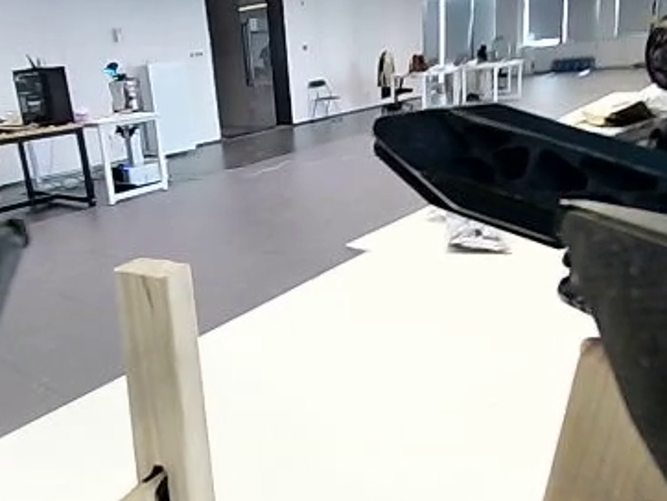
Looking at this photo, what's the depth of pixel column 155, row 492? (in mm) 207 mm
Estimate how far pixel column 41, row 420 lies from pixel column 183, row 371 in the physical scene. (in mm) 353 mm
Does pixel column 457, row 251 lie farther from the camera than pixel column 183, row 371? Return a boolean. true
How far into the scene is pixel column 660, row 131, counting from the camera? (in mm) 183 mm
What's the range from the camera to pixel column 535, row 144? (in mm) 166 mm
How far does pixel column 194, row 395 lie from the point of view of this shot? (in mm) 212 mm
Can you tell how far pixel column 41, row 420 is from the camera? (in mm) 477 mm
